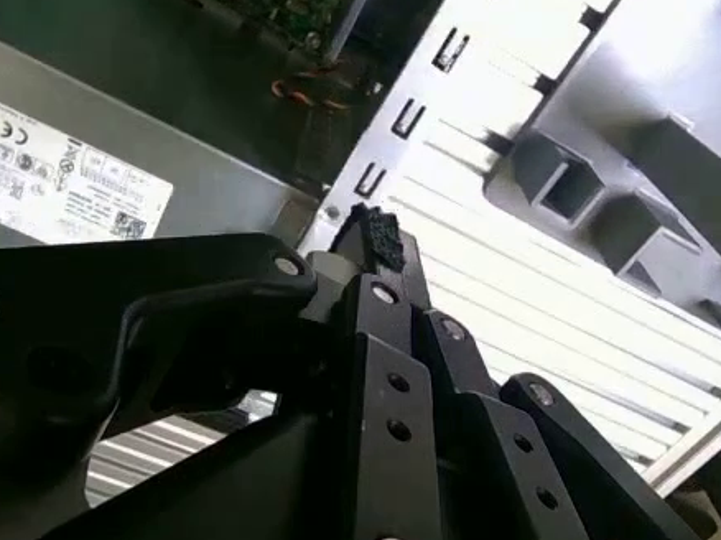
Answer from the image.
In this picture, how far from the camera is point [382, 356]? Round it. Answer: 10 cm
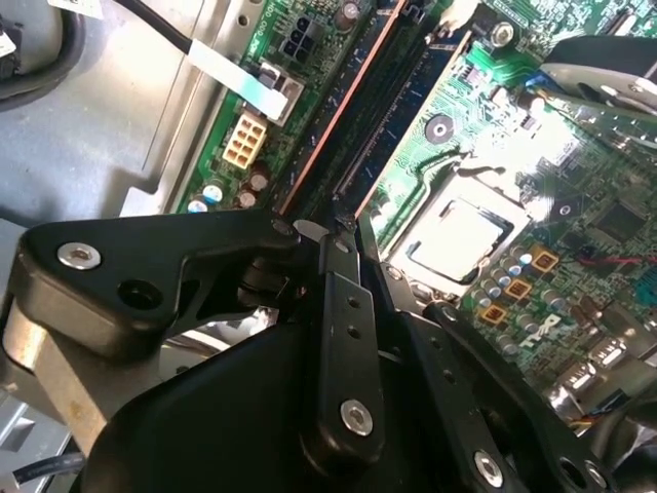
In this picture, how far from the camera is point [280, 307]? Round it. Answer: 11 cm
